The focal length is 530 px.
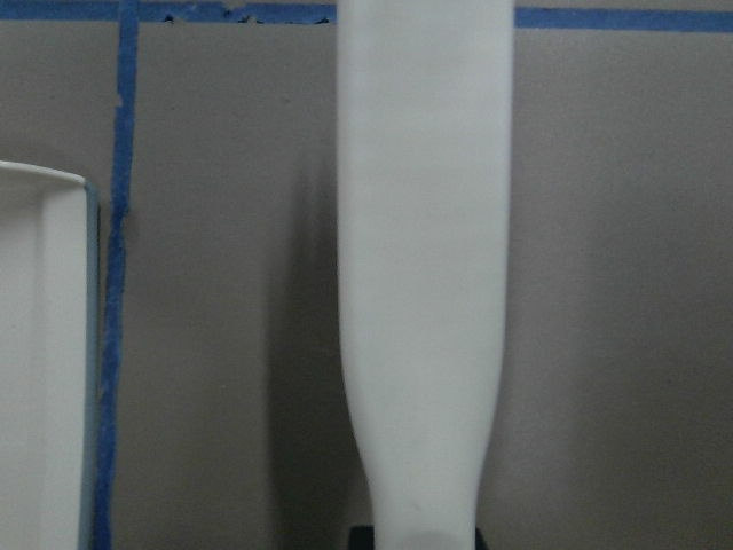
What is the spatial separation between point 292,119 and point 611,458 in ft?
0.750

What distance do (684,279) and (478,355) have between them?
0.604 ft

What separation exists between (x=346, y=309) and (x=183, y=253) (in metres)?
0.164

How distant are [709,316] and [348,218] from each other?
218mm

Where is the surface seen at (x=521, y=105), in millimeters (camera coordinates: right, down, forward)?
(75, -82, 259)

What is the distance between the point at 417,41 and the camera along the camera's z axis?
0.121 meters

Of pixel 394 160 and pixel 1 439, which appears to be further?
pixel 1 439

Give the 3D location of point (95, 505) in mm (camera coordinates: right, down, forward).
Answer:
(-138, 118, 268)

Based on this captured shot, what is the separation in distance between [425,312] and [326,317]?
0.144 metres

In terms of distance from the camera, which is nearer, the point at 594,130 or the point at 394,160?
the point at 394,160

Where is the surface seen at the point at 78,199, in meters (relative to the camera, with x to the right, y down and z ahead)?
(-0.146, -0.037, 0.267)

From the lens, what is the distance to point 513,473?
0.260 metres

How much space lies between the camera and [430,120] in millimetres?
121

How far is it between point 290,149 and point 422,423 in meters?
0.177

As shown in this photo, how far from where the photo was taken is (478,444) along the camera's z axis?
12.7 centimetres

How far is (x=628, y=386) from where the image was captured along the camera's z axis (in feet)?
0.846

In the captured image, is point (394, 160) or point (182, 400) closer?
point (394, 160)

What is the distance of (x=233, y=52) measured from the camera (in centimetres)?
26.4

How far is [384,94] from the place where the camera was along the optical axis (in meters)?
0.122

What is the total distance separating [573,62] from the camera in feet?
0.847

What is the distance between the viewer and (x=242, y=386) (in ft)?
0.868
